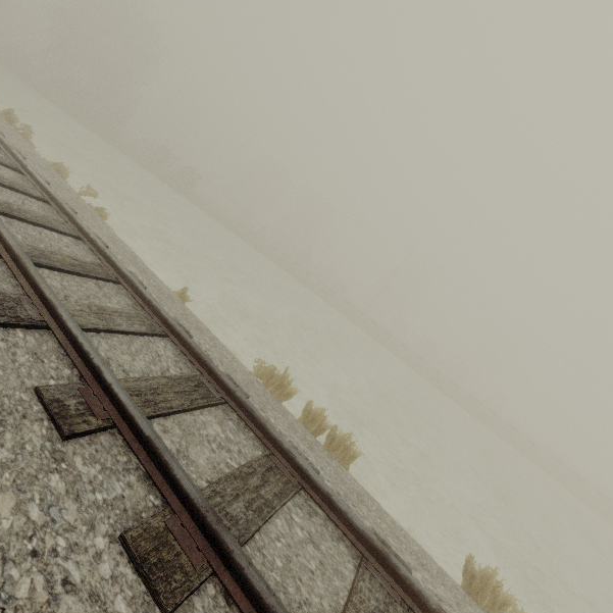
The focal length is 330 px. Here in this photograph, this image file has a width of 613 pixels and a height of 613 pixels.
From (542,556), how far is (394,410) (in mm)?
6660

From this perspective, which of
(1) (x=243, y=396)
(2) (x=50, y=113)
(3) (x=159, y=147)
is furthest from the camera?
(3) (x=159, y=147)

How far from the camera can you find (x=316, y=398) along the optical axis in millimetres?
10349

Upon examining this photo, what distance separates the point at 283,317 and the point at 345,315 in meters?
16.4

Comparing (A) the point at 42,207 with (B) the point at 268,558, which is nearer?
(B) the point at 268,558

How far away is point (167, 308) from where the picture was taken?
5798mm

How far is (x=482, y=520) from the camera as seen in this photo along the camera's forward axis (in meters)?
10.2

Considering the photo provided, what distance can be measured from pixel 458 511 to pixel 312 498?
8.35 m

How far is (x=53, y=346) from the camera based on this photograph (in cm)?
331

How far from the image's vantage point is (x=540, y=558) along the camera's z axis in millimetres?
10391

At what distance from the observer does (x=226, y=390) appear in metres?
4.36

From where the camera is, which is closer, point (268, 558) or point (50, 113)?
point (268, 558)

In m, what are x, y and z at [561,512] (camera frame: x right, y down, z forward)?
(14.06, 11.35, 17.78)

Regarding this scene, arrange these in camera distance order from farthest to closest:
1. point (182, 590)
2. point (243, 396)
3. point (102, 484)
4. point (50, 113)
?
1. point (50, 113)
2. point (243, 396)
3. point (102, 484)
4. point (182, 590)

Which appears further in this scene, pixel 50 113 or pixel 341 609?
pixel 50 113

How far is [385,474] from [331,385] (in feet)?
14.1

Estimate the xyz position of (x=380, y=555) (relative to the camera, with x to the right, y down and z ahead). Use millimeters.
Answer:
(761, 2528, 3332)

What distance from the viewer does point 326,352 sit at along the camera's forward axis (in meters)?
16.7

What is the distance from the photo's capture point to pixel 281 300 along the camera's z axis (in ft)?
69.0
